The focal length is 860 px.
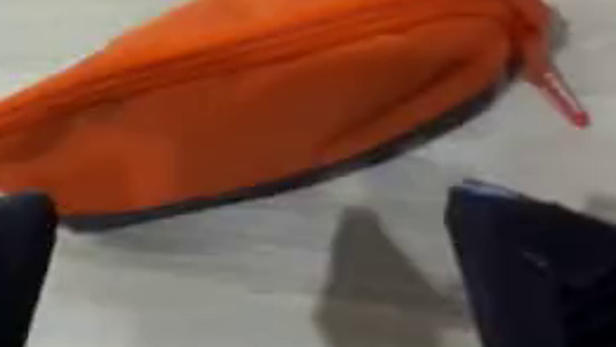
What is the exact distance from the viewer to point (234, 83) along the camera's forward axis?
30.6 cm

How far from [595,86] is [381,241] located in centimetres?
10.6

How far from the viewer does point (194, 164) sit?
1.124ft

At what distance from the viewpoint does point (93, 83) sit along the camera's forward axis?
1.037 ft

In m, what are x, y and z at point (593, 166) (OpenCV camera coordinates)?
(0.111, -0.003, 0.346)

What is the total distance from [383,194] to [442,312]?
0.054 metres

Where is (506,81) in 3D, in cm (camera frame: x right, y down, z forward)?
(8.0, -3.8, 35.8)

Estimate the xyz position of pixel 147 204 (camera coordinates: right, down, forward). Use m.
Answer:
(-0.069, 0.013, 0.364)

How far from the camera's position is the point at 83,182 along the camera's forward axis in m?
0.355

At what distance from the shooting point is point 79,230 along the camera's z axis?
15.92 inches

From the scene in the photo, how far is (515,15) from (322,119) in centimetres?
8.1

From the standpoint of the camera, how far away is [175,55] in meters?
0.303

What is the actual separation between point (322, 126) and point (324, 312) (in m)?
0.088

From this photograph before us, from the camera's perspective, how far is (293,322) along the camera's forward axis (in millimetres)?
374

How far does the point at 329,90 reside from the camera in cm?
31.0

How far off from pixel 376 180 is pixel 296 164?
0.131 ft

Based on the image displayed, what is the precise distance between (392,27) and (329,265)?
0.386ft

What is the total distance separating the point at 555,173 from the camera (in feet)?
1.149
